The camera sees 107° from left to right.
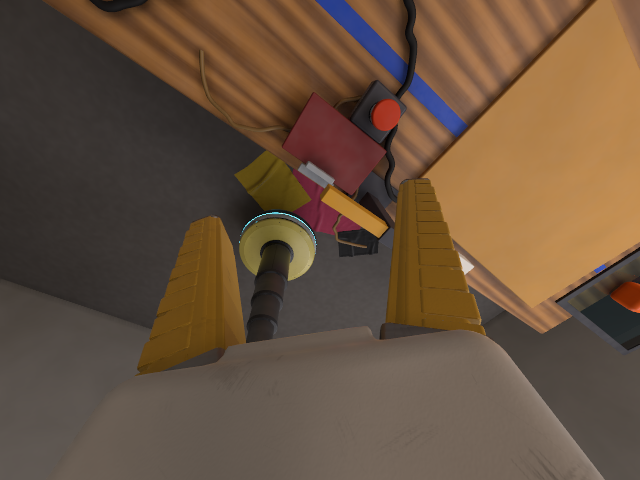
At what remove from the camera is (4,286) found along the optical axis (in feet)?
5.584

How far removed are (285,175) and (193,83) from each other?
89.2 centimetres

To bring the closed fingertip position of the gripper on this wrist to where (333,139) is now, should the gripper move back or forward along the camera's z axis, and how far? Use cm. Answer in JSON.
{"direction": "forward", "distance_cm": 39.3}

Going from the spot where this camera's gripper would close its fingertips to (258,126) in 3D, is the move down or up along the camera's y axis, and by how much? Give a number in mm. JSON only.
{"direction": "up", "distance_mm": 267}

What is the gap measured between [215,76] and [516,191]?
856mm

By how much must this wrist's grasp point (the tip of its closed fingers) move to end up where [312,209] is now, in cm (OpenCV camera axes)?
(-4.3, -18.3, 138.0)

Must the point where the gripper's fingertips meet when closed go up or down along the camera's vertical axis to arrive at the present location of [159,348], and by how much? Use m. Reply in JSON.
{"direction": "down", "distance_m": 0.050}

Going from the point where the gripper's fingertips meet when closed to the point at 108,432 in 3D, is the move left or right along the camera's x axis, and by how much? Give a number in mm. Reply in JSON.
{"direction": "left", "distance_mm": 31}

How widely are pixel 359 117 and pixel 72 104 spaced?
1.558 m

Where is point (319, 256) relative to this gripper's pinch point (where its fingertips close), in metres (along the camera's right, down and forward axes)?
(0.003, 0.140, 1.577)

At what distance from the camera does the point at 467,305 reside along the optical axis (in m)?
0.063

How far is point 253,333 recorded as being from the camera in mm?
864

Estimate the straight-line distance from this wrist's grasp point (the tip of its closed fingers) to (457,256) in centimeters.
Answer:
10.5

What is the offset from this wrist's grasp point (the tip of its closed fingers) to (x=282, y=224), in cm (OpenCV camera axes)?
(-20.1, -6.8, 113.3)

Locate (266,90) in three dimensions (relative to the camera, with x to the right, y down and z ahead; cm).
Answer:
(-12.6, -35.1, 55.3)

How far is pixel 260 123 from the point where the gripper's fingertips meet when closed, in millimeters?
520

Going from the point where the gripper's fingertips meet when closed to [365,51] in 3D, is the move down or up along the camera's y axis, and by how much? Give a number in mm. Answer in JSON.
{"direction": "up", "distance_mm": 401}

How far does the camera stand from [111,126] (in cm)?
125.9

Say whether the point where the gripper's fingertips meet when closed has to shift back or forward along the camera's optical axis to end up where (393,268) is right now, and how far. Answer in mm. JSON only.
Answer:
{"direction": "back", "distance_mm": 82}

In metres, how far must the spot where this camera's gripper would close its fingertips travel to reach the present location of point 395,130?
0.535
